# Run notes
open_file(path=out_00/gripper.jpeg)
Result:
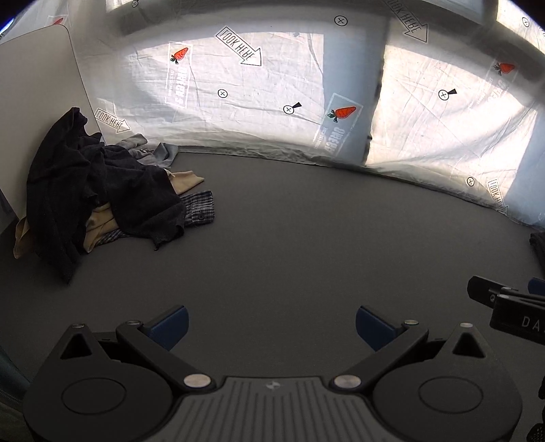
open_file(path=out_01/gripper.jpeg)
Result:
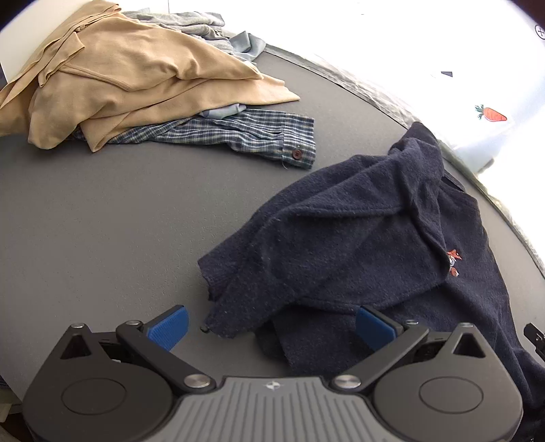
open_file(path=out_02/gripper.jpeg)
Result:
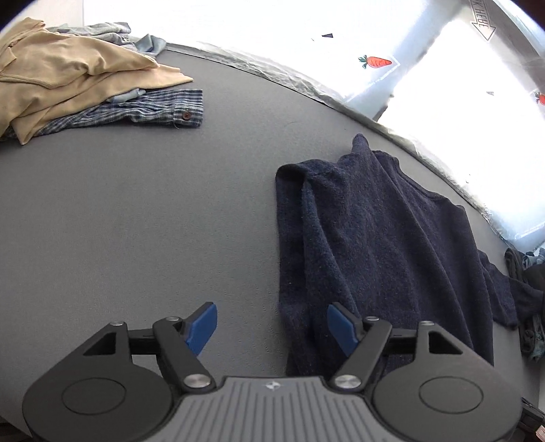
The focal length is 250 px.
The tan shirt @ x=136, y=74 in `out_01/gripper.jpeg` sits 24 cm from the camera.
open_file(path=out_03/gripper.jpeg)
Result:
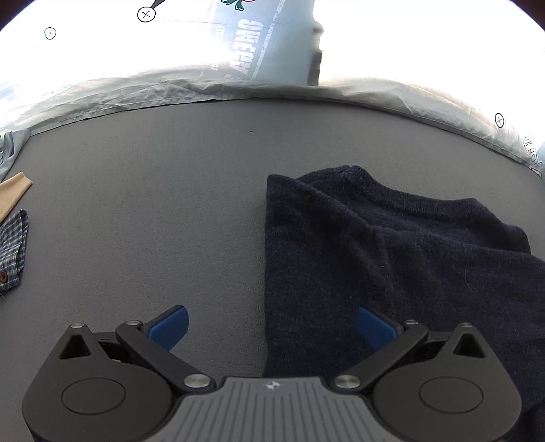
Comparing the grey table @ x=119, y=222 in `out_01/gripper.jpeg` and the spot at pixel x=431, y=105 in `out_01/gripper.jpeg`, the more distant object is the spot at pixel x=431, y=105 in `out_01/gripper.jpeg`.
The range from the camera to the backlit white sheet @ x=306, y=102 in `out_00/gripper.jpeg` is 57 cm.
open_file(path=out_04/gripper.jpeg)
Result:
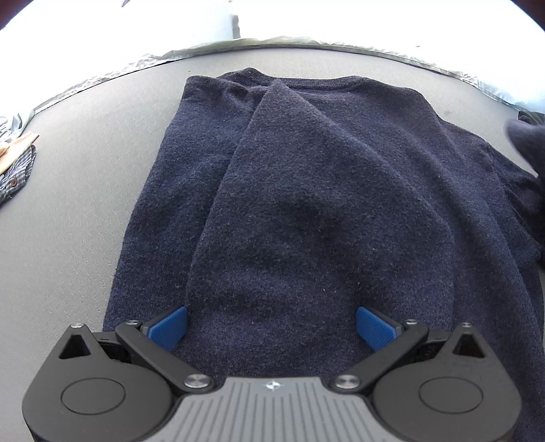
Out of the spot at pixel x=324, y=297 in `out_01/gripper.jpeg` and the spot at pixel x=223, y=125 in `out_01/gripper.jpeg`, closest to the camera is the spot at pixel x=324, y=297 in `out_01/gripper.jpeg`.
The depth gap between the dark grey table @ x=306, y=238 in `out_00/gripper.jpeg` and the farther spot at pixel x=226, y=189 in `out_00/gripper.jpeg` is 11 cm.
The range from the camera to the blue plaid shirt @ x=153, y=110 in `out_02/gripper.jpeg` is 32 cm.
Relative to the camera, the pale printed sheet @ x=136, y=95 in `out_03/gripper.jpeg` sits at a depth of 30 cm.
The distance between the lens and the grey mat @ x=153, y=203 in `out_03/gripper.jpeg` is 22 cm.
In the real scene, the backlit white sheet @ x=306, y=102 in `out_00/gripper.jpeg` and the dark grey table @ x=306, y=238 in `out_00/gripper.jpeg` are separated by 36 cm, point to point.
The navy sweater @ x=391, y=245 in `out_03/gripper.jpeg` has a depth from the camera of 17 cm.
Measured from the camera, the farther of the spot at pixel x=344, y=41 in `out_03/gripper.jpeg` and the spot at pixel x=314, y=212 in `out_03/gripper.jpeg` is the spot at pixel x=344, y=41 in `out_03/gripper.jpeg`.
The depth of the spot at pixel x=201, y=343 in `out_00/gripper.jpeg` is 35 cm.
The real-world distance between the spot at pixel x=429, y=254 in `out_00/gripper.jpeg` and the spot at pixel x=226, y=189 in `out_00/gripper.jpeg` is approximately 49 cm.
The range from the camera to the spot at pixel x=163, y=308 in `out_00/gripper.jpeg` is 38 cm.
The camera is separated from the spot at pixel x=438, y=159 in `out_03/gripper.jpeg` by 26 cm.
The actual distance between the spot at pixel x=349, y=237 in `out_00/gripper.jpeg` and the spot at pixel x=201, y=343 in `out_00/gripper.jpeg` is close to 34 cm.
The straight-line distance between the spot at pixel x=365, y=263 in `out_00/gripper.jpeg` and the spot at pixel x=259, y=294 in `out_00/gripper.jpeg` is 20 cm.
